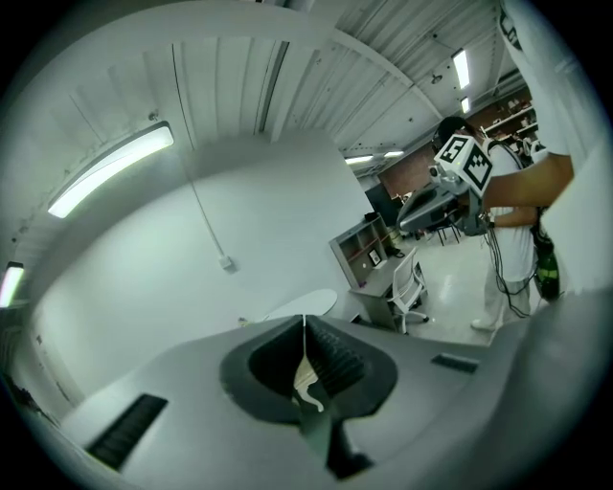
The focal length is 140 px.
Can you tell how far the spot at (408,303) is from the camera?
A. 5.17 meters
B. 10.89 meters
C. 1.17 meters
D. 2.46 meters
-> C.
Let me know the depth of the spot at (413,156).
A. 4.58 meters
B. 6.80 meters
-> A.
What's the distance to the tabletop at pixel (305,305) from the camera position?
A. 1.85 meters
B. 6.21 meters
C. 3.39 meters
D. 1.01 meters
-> D.
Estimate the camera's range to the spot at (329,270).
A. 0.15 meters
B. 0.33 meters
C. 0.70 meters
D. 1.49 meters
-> D.
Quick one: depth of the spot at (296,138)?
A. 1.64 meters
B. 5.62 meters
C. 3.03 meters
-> A.
